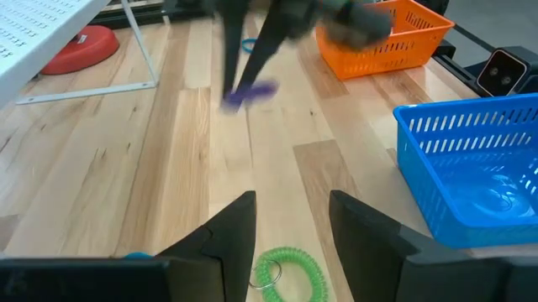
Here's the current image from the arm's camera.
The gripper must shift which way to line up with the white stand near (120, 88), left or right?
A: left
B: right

A

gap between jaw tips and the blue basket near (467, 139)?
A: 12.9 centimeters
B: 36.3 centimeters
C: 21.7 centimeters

C

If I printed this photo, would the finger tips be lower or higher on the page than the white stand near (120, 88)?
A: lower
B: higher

A

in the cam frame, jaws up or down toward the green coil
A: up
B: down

B

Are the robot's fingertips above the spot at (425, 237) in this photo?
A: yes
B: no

A

